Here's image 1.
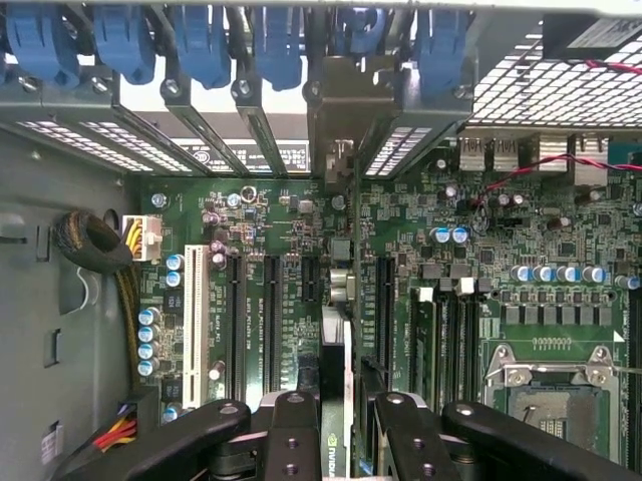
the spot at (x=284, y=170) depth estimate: 208 millimetres
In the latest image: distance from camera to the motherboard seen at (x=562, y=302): 219 millimetres
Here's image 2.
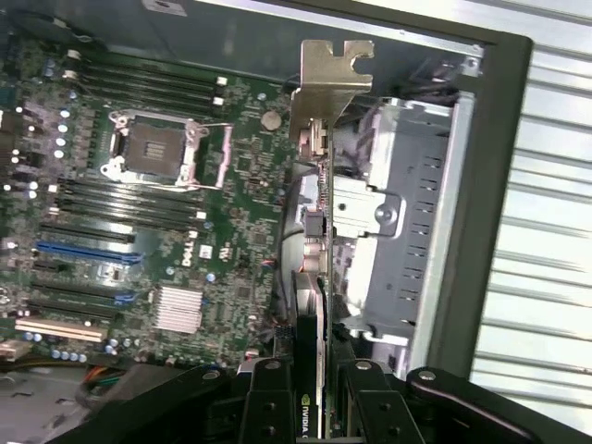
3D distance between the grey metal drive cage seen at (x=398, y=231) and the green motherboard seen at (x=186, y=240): 214 millimetres
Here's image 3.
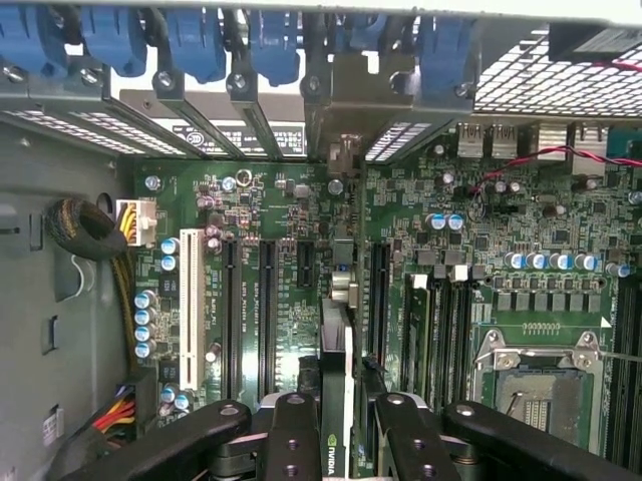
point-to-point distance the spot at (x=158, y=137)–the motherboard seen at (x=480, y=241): 174 millimetres
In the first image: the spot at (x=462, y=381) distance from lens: 219 millimetres
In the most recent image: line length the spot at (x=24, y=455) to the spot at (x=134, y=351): 71 millimetres
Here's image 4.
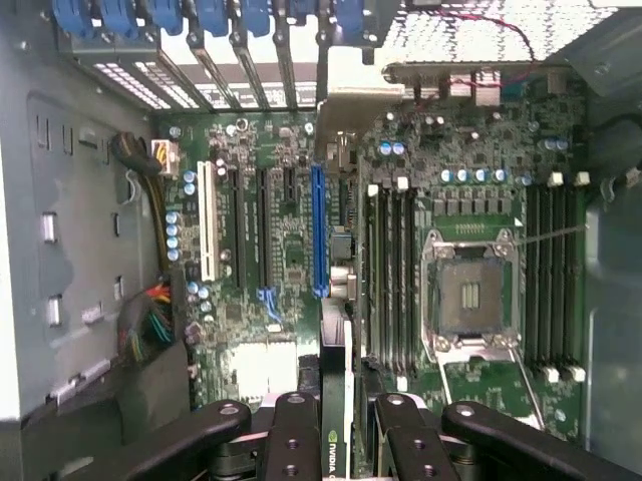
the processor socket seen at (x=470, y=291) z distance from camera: 305 millimetres
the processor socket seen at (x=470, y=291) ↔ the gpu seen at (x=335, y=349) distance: 208 millimetres
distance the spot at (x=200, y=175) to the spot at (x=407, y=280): 171 millimetres
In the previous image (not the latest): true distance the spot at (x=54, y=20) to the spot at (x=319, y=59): 67 millimetres
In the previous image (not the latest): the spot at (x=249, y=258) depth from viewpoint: 220 millimetres
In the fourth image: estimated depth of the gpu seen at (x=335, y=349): 130 millimetres
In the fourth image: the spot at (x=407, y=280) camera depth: 300 millimetres
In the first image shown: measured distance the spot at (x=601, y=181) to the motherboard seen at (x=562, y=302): 69 millimetres
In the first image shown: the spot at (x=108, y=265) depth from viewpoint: 167 millimetres
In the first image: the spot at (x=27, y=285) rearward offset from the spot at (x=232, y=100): 31 millimetres
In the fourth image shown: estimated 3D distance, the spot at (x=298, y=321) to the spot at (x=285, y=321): 10 millimetres
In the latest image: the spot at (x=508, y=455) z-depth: 86 millimetres
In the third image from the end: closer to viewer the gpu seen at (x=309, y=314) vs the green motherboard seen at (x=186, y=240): the gpu
